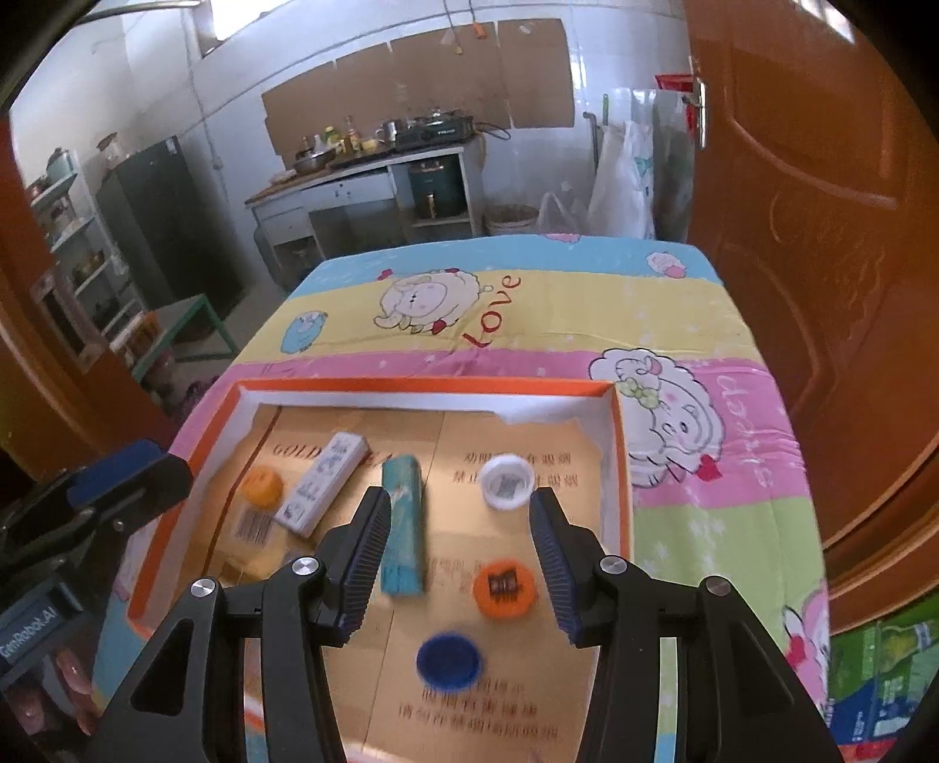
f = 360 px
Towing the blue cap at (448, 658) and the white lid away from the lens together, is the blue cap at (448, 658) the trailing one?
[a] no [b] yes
b
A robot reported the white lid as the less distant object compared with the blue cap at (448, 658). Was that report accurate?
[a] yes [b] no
b
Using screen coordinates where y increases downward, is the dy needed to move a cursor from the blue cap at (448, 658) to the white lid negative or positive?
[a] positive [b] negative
b
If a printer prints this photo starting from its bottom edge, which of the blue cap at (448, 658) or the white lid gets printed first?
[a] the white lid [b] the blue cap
b
